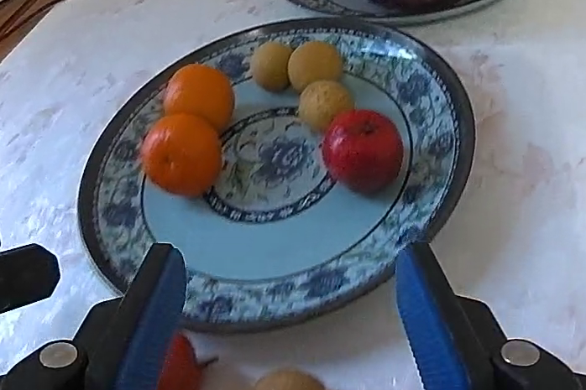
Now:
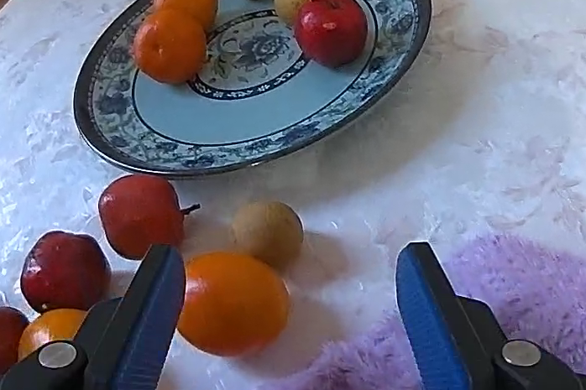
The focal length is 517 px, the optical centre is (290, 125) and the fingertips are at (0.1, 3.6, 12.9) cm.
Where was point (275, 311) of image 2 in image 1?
out of view
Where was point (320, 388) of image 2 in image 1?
out of view
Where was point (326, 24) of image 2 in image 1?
[358, 151]
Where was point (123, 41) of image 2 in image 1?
[131, 134]
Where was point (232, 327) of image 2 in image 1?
out of view
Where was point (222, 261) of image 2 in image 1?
out of view
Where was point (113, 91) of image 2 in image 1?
[120, 196]
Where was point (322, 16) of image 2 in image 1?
[355, 142]
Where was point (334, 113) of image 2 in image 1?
[365, 257]
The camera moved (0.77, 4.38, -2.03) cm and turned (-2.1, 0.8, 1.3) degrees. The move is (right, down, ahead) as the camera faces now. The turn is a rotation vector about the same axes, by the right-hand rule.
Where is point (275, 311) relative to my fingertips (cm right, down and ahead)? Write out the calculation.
Same point in image 1: out of view, so can't triangulate
Depth by eye ≈ 13.6 cm
Right of the camera ≈ -0.4 cm
Down from the camera ≈ 5.1 cm
Offset = (right, down, depth) − fingertips = (-0.4, 5.1, 13.6) − (0.1, 3.6, 12.9) = (-0.5, 1.5, 0.7) cm
Would the fingertips close on that exact spot? maybe
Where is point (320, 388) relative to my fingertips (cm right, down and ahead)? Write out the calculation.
Same point in image 1: out of view, so can't triangulate
Depth by eye ≈ 11.8 cm
Right of the camera ≈ 0.8 cm
Down from the camera ≈ 6.6 cm
Offset = (right, down, depth) − fingertips = (0.8, 6.6, 11.8) − (0.1, 3.6, 12.9) = (0.7, 3.0, -1.1) cm
Would the fingertips close on that exact spot? no
